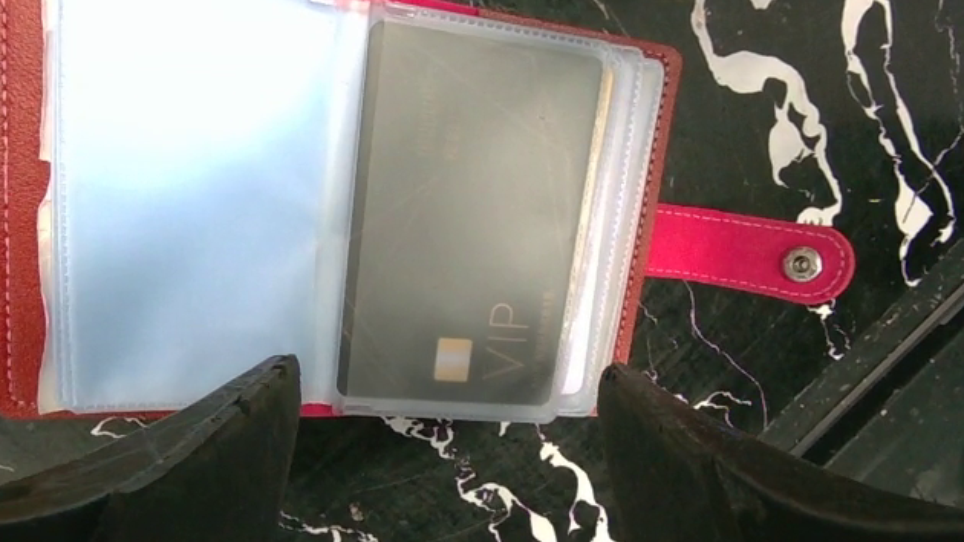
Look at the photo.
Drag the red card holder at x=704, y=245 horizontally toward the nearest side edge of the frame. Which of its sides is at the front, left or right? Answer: right
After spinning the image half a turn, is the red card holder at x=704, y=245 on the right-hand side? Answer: no
